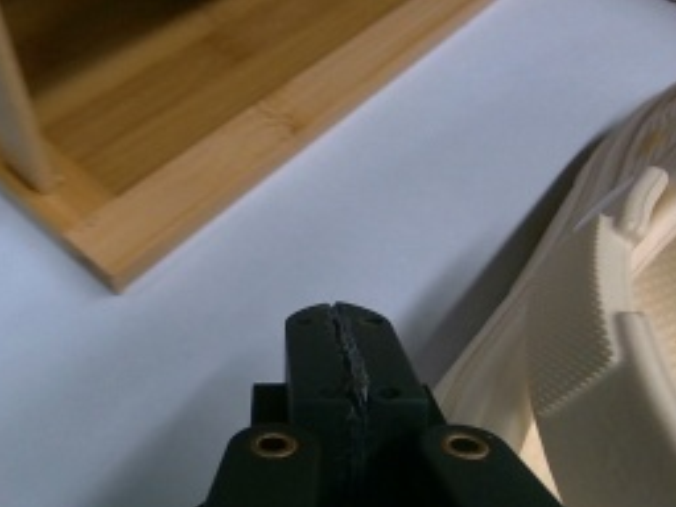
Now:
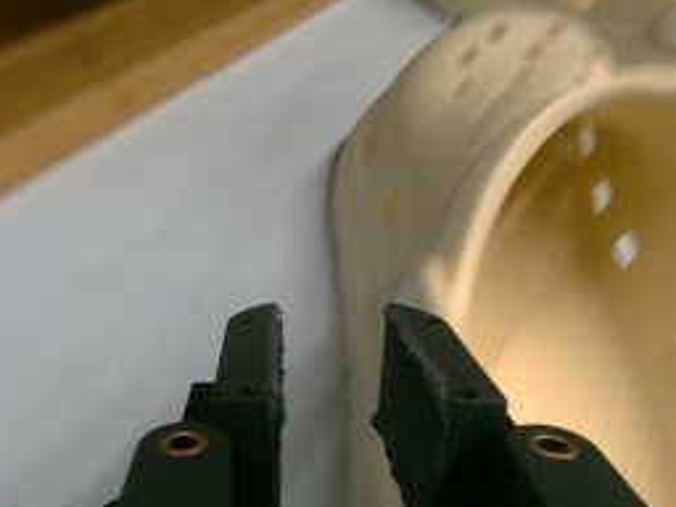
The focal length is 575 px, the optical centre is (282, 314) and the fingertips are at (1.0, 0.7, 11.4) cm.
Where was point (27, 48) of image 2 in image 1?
[157, 44]
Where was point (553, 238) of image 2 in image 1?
out of view
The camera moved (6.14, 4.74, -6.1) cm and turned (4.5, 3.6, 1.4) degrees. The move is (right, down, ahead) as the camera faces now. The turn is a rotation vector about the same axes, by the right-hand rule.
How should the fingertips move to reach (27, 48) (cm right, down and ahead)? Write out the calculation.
Match in image 1: (157, 44)
Lens distortion: small
With the camera's turn undone = (157, 44) rotated by (-4.5, -3.6, -1.4) degrees = (117, 97)
Disparity in x = 117 − 27 = 90 px
Pixels from centre = 117 − 282 = -165 px
Depth = (focal length × move right − pixels from centre × move ahead) ÷ disparity = (575 × 6.14 − (-165) × (-6.1)) ÷ 90 = (3530.5 − 1006.5) ÷ 90 = 2524 ÷ 90 = 28.0 cm
Right of the camera ≈ -12.5 cm
Down from the camera ≈ -13.1 cm
Offset = (right, down, depth) − fingertips = (-12.5, -13.1, 28.0) − (1.0, 0.7, 11.4) = (-13.5, -13.8, 16.6) cm
Would closing now pinch that exact spot? no
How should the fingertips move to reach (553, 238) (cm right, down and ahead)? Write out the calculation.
Match in image 1: out of view, so can't triangulate
Estimated depth ≈ 21.3 cm
Right of the camera = (x − centre x) × depth ÷ focal length = (553 − 282) × 21.3 ÷ 575 = 10.0 cm
Down from the camera = (y − centre y) × depth ÷ focal length = (238 − 314) × 21.3 ÷ 575 = -2.8 cm
Offset = (right, down, depth) − fingertips = (10.0, -2.8, 21.3) − (1.0, 0.7, 11.4) = (9.0, -3.5, 9.9) cm
Would closing now pinch that exact spot? no
